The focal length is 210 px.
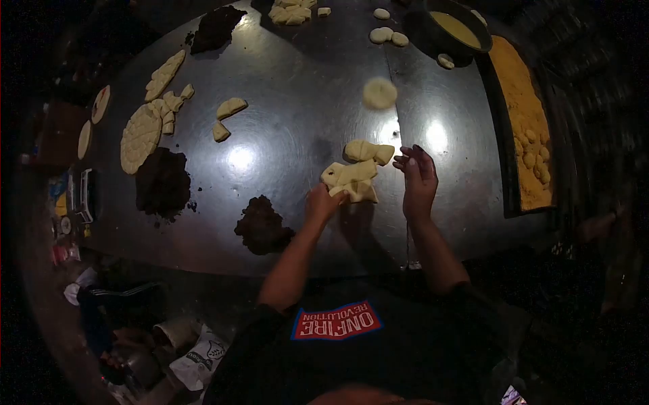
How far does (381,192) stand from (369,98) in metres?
0.30

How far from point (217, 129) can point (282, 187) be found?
0.30 m

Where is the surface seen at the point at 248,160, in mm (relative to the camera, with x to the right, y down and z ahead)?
(-246, -124, 581)

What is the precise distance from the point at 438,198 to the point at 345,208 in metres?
0.28

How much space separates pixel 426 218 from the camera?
356mm

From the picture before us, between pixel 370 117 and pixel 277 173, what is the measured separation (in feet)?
1.05

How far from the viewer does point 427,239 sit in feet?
1.20

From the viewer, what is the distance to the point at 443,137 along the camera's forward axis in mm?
555

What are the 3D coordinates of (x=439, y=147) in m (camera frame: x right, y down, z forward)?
(0.333, -0.166, 0.558)

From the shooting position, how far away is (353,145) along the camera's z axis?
56.1 cm

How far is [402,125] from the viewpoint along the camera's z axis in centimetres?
56.9

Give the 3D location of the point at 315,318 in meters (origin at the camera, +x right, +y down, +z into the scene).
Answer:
(-0.027, 0.199, 0.312)

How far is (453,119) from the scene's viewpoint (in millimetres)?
551

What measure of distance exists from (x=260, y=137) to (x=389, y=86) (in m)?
0.41

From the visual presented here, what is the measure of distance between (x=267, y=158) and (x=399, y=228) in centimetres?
43.6

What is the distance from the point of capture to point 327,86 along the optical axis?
22.92 inches

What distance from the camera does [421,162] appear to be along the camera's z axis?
0.34m

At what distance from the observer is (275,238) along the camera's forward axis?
0.58m
